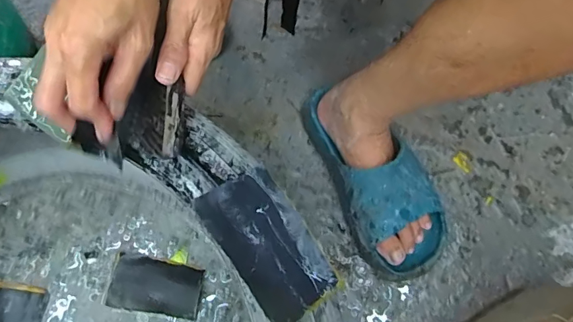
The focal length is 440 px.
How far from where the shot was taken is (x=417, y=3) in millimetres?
713

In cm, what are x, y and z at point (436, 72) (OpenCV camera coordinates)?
(12.5, -7.5, 39.2)

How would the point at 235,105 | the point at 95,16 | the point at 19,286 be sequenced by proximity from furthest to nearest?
the point at 235,105 → the point at 19,286 → the point at 95,16

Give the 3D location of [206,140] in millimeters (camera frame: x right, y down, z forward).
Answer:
(-68, -17, 368)

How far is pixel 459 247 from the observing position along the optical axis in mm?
589

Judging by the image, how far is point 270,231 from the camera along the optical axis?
0.340 meters

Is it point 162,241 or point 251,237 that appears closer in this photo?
point 251,237

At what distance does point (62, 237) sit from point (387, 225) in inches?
16.03

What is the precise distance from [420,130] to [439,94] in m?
0.222

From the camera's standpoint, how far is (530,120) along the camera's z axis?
0.649m

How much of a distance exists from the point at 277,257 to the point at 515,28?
22.6 cm

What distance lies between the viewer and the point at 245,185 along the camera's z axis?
0.355 metres

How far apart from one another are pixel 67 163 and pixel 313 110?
0.325m

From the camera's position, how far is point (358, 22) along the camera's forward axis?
2.258 feet

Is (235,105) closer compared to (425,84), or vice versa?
(425,84)

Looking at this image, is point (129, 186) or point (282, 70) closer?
point (129, 186)

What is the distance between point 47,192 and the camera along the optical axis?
56.8cm

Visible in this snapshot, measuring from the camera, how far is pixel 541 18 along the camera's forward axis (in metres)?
0.299

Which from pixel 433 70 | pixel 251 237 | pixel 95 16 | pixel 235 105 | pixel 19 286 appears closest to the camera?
pixel 95 16

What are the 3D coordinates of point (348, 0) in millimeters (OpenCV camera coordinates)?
(93, -244, 695)

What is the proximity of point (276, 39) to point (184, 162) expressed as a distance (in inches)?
14.25

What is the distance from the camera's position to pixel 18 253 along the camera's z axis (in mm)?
537

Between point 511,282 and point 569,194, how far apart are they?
0.482ft
